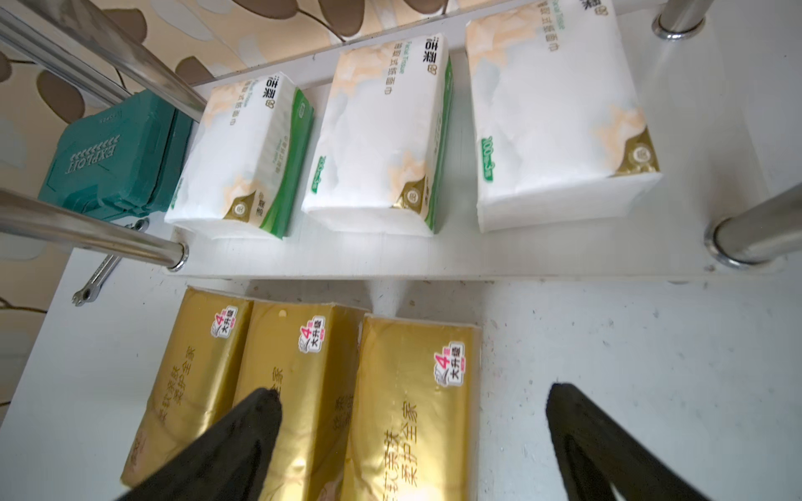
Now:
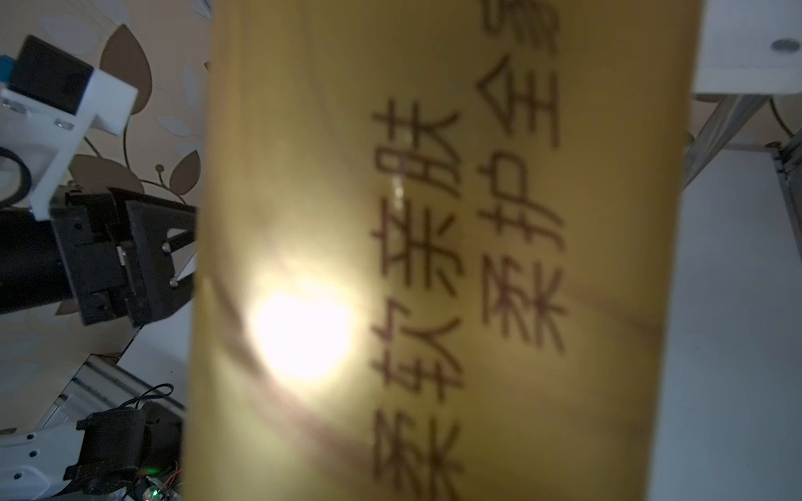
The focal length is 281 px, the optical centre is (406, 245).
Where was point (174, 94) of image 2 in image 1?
out of view
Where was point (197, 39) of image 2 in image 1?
out of view
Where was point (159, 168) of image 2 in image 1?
out of view
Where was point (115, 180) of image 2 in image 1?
out of view
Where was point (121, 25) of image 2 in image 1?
out of view
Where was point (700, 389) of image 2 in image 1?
out of view
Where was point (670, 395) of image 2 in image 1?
out of view
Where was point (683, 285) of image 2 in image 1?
out of view
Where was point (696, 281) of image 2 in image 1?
out of view
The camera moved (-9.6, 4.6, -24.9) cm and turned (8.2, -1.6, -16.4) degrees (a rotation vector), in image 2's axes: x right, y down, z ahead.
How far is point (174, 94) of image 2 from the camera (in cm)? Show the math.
In image 1: out of view, so can't triangulate
Depth ≈ 64.9 cm
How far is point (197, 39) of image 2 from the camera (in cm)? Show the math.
In image 1: out of view, so can't triangulate
Depth ≈ 66.6 cm
